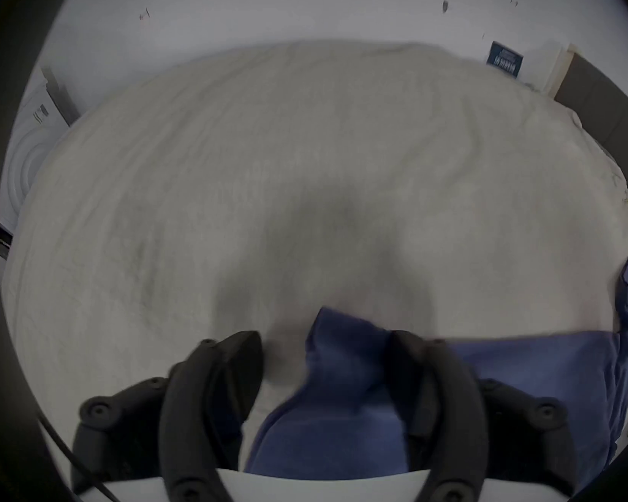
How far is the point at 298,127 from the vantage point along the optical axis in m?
0.188

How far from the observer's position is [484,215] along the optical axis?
13.7 centimetres

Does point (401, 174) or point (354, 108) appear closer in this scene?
point (401, 174)

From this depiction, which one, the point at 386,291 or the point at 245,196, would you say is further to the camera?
the point at 245,196

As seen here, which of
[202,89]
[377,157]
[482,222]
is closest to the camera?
[482,222]

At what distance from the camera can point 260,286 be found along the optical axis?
0.412 feet

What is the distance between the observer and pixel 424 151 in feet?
0.549

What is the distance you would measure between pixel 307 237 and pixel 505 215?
0.562 feet

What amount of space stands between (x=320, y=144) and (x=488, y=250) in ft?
0.535

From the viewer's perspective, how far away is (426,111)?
200 mm

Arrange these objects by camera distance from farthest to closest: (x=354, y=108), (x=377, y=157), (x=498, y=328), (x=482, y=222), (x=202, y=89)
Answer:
(x=202, y=89), (x=354, y=108), (x=377, y=157), (x=482, y=222), (x=498, y=328)

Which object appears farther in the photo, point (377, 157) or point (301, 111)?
point (301, 111)

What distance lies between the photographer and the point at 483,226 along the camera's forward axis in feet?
0.436

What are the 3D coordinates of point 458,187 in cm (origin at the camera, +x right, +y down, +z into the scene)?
(12.2, -5.3, 14.9)

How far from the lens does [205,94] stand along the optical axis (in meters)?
0.257

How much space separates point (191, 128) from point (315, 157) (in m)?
0.173

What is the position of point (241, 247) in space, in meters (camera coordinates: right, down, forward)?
(-0.047, -0.002, 0.137)

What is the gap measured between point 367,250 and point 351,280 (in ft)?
0.072

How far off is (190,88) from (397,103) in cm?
37.0

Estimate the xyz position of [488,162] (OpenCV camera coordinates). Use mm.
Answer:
(181, -90, 162)

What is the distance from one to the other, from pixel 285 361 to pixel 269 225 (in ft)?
0.283

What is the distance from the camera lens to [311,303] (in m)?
0.120

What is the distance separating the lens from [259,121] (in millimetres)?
198
